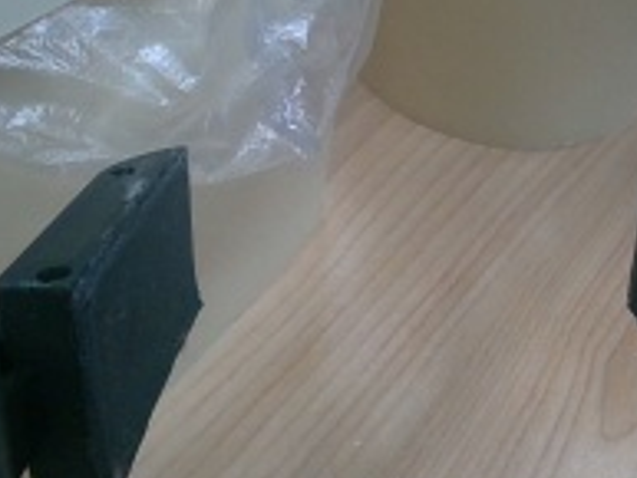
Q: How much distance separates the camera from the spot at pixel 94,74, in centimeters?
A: 9.6cm
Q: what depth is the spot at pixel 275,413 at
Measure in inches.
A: 7.7in
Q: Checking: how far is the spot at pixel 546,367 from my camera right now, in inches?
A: 8.1in
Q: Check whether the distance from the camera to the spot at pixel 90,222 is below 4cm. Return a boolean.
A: false
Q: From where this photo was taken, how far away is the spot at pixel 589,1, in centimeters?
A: 20.6cm
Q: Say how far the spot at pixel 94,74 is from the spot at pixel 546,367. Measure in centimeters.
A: 15.8cm
